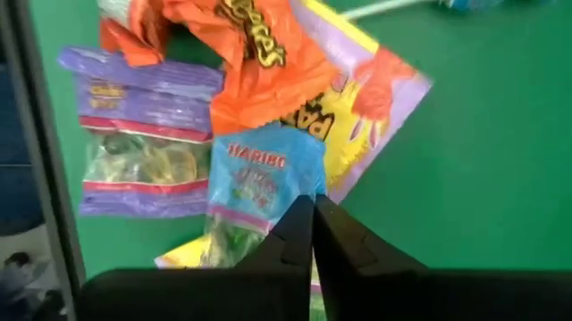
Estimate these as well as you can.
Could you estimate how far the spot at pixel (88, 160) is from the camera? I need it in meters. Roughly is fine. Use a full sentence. Judging by eye, the spot at pixel (88, 160) is 0.14 m from the camera.
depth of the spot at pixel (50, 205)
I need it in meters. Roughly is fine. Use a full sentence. Judging by eye, the spot at pixel (50, 205) is 0.16 m from the camera.
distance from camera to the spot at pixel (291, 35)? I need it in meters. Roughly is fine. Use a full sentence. Measured from the camera, the spot at pixel (291, 35) is 0.11 m away.
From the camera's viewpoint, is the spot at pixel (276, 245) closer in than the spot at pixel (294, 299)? no
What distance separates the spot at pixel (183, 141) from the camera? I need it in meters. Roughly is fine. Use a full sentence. The distance between the lens and the spot at pixel (183, 141) is 0.13 m.
